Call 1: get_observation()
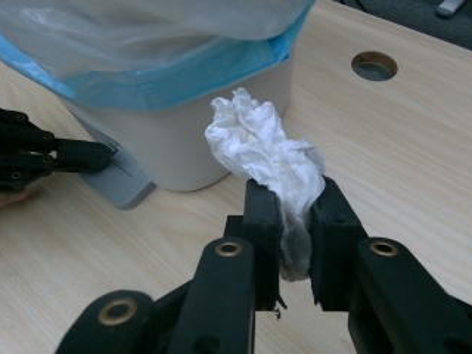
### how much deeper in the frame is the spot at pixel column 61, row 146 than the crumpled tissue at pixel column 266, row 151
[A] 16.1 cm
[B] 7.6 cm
[A]

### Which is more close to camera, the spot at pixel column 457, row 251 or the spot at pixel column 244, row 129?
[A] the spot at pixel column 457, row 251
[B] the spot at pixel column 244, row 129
[B]

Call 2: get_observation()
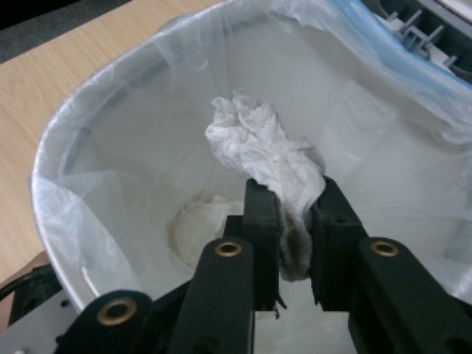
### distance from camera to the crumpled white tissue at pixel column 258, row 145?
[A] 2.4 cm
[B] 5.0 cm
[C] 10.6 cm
[C]

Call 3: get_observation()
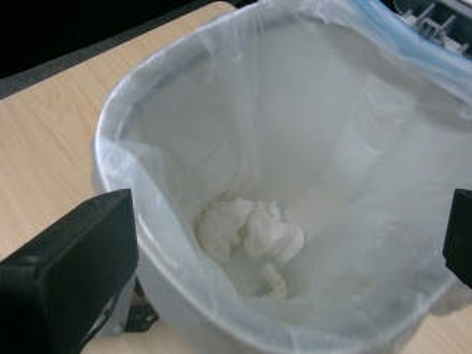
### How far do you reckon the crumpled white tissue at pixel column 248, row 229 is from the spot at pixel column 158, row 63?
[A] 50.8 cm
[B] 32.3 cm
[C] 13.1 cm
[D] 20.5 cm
[D]

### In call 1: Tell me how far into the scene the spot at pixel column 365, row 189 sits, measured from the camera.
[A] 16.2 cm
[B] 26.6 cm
[B]

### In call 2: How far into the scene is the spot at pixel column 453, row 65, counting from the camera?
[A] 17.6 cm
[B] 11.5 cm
[A]

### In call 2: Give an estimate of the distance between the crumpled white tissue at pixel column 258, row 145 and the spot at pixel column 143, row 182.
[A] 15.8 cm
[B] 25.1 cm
[A]

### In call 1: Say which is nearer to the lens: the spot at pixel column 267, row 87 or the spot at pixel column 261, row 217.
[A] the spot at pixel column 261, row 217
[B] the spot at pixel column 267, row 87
[A]

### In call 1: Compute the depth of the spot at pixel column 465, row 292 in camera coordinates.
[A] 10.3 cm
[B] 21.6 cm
[B]

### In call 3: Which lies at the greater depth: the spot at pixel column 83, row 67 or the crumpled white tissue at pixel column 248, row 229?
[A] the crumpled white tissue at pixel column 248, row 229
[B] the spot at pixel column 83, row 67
[B]

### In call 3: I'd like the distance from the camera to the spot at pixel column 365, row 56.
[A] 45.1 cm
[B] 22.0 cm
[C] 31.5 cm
[B]

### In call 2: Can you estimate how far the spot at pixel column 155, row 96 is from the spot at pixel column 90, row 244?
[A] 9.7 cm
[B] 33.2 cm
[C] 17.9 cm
[A]

